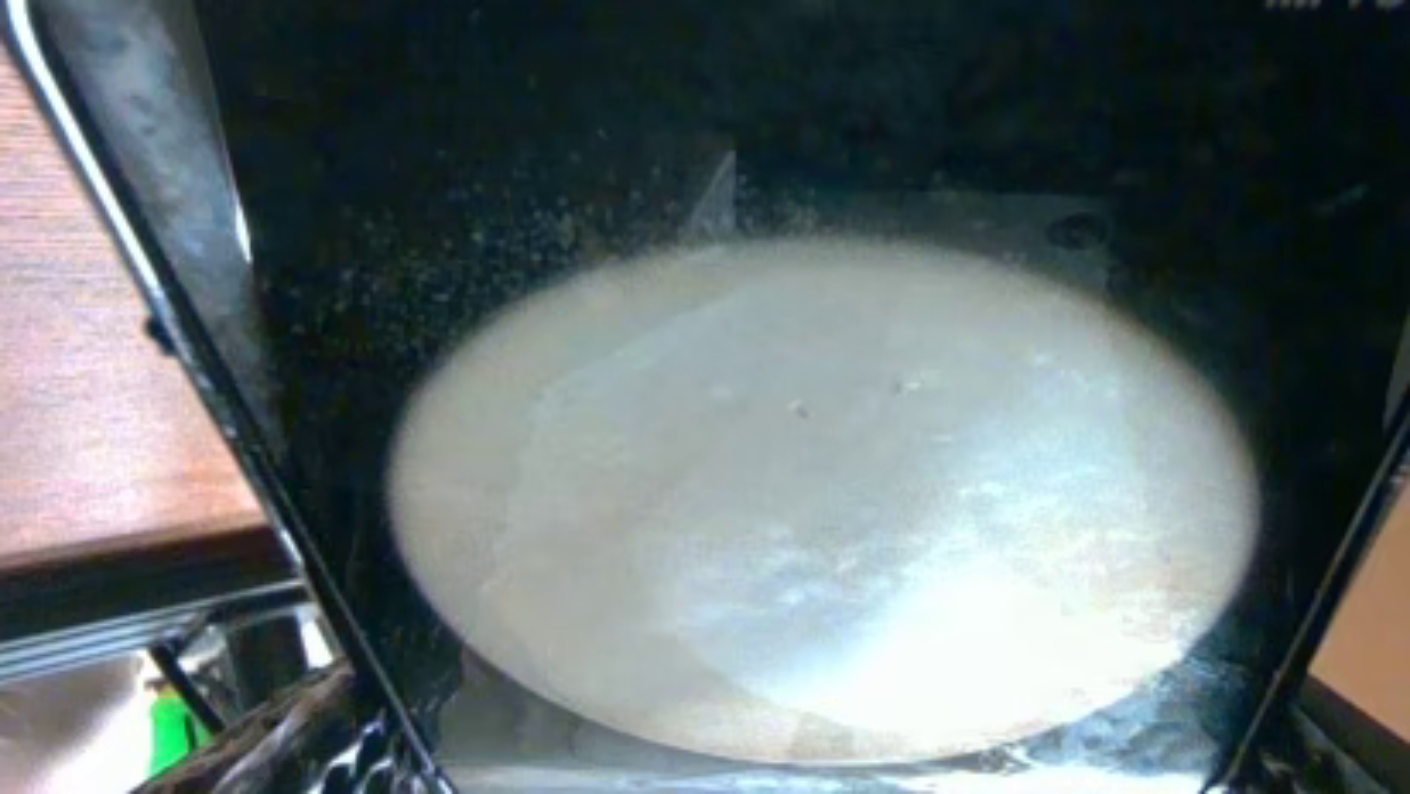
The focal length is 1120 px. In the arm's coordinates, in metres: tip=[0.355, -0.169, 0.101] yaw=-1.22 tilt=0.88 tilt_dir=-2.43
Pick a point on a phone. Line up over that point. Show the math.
Phone: at (823, 189)
Where the gripper would land: (832, 724)
Offset right in the picture ≈ 0.011 m
Offset up in the picture ≈ 0.047 m
Picture right, in the arm's axes = (cos(yaw), sin(yaw)) = (cos(-1.22), sin(-1.22)) = (0.344, -0.939)
Picture up, in the arm's axes = (-sin(yaw), cos(yaw)) = (0.939, 0.344)
Move = offset right × picture right + offset up × picture up = 0.011 × (0.344, -0.939) + 0.047 × (0.939, 0.344) = (0.048, 0.006) m
New position = tip + move = (0.355, -0.169) + (0.048, 0.006) = (0.403, -0.163) m
Length of the move = √(0.048² + 0.006²) = 0.048 m
Lined up already (within 0.02 m)? 0.048 ≥ 0.02, so no
